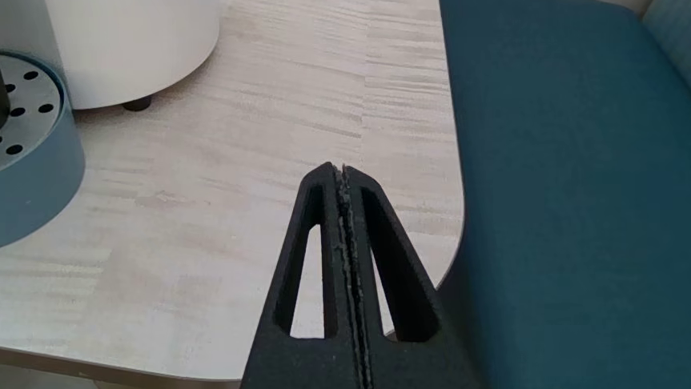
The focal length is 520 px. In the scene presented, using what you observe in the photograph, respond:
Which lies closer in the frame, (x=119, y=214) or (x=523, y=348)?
(x=119, y=214)

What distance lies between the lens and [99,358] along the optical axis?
22.0cm

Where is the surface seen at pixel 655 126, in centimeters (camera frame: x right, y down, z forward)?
(50.0, -10.9, 89.2)

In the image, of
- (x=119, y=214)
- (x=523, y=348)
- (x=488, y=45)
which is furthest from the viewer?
(x=488, y=45)

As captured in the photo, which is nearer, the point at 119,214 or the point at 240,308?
the point at 240,308

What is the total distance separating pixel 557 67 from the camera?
38.87 inches

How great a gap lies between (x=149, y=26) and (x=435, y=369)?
11.50 inches

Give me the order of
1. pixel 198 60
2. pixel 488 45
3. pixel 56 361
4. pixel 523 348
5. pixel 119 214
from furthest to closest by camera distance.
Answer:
1. pixel 488 45
2. pixel 523 348
3. pixel 198 60
4. pixel 119 214
5. pixel 56 361

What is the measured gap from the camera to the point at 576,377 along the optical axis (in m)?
0.564

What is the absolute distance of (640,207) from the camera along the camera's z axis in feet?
2.487

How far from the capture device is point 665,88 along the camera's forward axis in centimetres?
97.5

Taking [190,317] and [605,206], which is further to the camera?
[605,206]

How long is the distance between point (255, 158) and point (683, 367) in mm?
541

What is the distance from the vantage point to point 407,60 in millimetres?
417

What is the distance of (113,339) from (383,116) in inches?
8.94

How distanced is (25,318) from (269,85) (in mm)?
228

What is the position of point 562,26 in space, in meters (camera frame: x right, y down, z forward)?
(0.435, -0.342, 1.099)

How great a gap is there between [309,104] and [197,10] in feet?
0.322

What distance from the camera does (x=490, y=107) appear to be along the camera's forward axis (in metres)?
0.881

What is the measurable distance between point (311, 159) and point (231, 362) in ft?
0.469

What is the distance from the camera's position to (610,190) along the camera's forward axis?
2.539ft

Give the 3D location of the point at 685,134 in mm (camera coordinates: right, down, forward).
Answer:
(542, -95, 884)

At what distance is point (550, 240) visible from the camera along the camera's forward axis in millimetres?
694
